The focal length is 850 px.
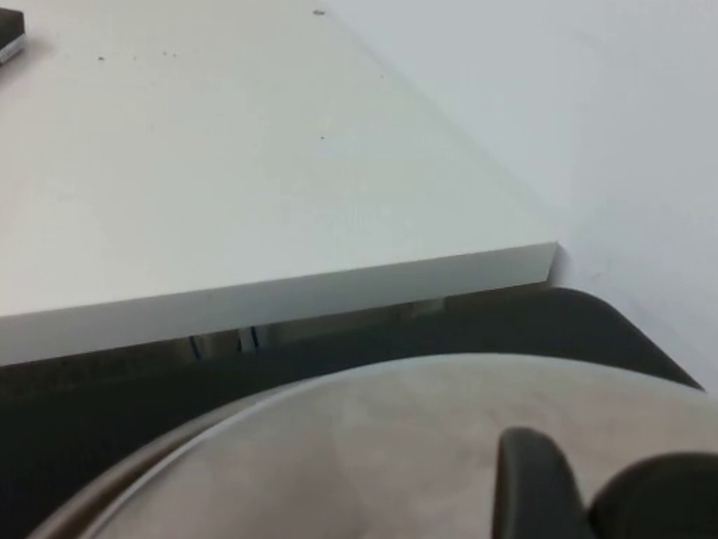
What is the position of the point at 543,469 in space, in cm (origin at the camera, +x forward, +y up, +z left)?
(10.3, -2.4, -2.2)

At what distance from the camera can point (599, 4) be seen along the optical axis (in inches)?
18.04

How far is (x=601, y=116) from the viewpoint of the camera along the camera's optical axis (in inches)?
18.48

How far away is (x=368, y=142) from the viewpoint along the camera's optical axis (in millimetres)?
569

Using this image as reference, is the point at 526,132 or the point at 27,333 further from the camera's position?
the point at 526,132

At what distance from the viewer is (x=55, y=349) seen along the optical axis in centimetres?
39.0

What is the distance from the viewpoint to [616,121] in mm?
460

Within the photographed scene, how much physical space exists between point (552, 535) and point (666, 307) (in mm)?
382

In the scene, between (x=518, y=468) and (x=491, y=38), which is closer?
(x=518, y=468)

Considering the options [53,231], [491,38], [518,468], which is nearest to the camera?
[518,468]

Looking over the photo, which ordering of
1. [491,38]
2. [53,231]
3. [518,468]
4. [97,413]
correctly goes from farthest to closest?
[491,38] → [53,231] → [97,413] → [518,468]

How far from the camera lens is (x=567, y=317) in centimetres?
44.2

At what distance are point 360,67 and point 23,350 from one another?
0.39m

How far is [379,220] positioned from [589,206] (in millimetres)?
120

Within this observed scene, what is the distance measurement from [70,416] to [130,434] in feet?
0.09

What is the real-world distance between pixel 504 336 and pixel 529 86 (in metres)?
0.18

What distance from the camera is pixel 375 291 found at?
45.0cm

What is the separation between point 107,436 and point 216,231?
146mm

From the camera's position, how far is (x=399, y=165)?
21.49 inches

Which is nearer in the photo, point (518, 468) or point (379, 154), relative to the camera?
point (518, 468)

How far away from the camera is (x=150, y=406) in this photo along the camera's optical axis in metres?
0.35

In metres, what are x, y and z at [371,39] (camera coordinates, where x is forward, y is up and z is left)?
(0.709, 0.192, -0.010)

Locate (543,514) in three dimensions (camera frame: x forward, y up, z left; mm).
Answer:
(92, -26, -20)
